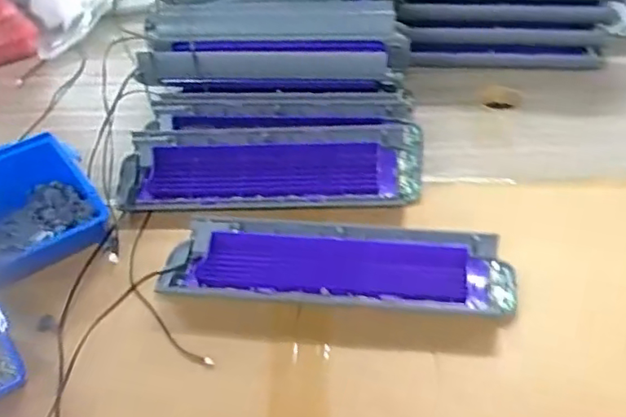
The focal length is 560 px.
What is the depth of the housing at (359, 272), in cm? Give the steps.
Endpoints: (171, 252), (516, 279)
Real size ≈ 28.4 cm
Size in pixels = sqrt((516 - 171)^2 + (279 - 252)^2) = 346 px
Depth = focal length * real size / size in pixels = 560 * 28.4 / 346 = 46.0 cm
